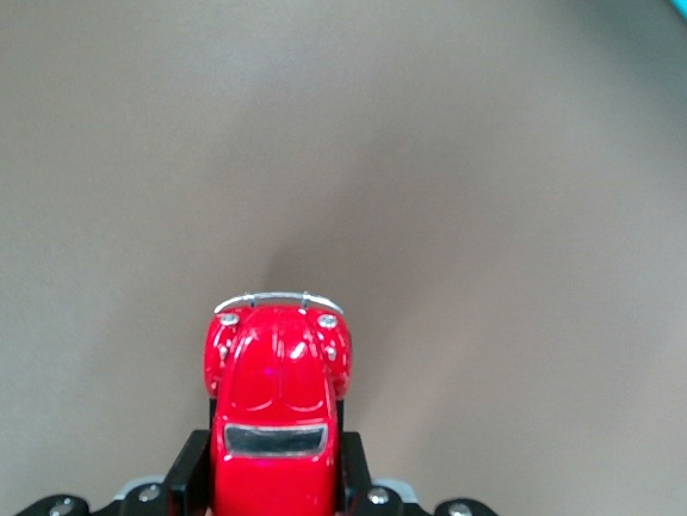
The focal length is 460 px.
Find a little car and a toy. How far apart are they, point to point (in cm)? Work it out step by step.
Little car: pixel (277, 349), depth ≈ 13.2 cm
Toy: pixel (279, 477), depth ≈ 12.2 cm
Difference in the image plane ≈ 3.3 cm
Depth difference = 13.2 - 12.2 = 1.0 cm
Straight-line distance = √(difference in the image plane² + depth difference²) = √(3.3² + 1.0²) = 3.4 cm
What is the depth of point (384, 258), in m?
0.239
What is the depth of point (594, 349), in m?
0.276
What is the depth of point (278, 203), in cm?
22.4
